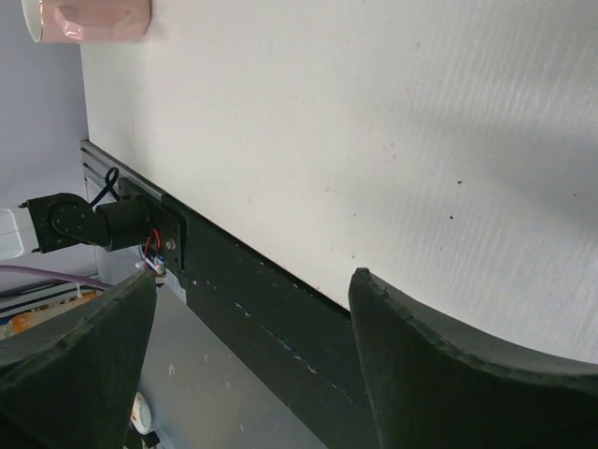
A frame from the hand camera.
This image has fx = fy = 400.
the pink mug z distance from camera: 36.9 cm
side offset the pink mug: 17.6 cm left
